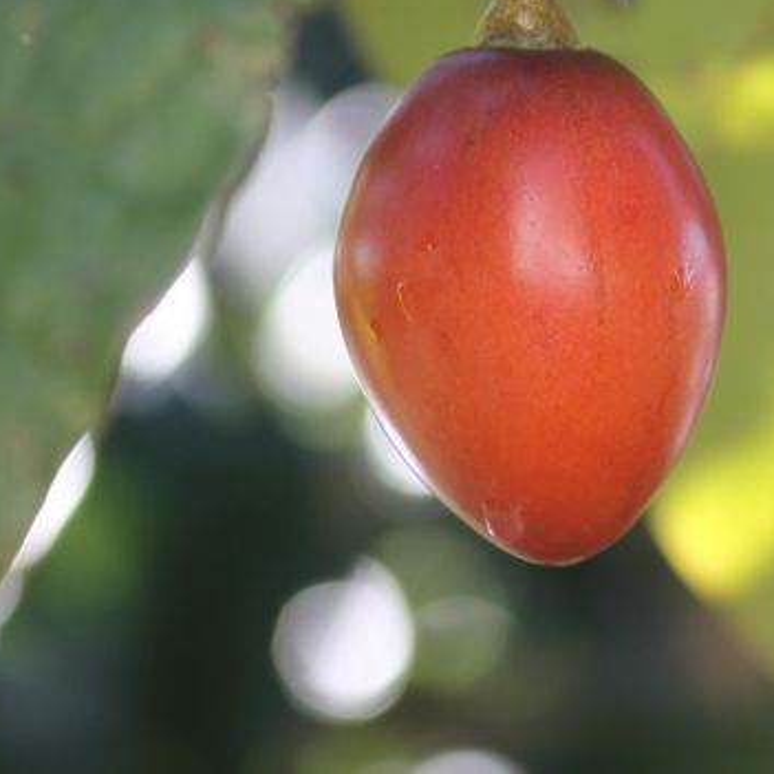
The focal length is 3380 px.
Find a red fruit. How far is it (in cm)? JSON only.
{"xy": [534, 292], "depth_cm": 38.3}
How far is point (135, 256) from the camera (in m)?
0.337
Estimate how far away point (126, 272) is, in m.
0.336
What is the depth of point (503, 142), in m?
0.387
